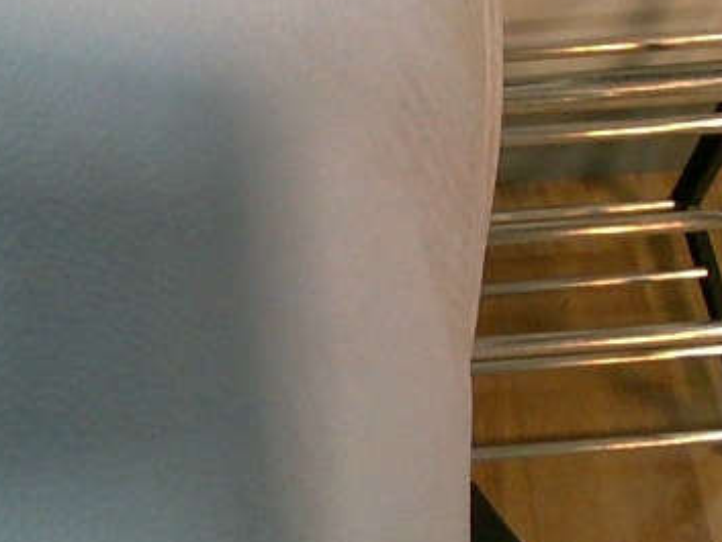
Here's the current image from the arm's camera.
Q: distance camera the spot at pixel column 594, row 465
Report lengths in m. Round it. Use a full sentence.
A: From the viewpoint of this photo, the spot at pixel column 594, row 465 is 0.57 metres away.
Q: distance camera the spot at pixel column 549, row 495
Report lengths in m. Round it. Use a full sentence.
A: From the viewpoint of this photo, the spot at pixel column 549, row 495 is 0.56 metres away.
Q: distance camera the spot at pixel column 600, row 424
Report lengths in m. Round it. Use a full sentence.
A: From the viewpoint of this photo, the spot at pixel column 600, row 424 is 0.59 metres away.
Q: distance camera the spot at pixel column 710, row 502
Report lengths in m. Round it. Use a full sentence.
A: From the viewpoint of this photo, the spot at pixel column 710, row 502 is 0.55 metres away.
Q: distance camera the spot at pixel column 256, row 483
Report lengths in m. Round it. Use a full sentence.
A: From the viewpoint of this photo, the spot at pixel column 256, row 483 is 0.07 metres away.
